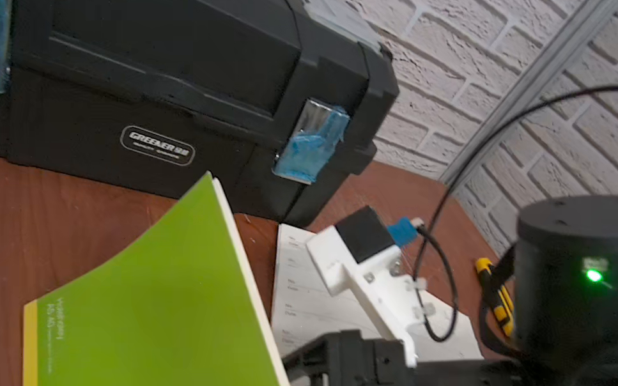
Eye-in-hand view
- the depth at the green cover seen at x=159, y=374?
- Approx. 17.3 centimeters
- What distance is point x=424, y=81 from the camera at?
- Approx. 75.4 centimeters
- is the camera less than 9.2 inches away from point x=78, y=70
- No
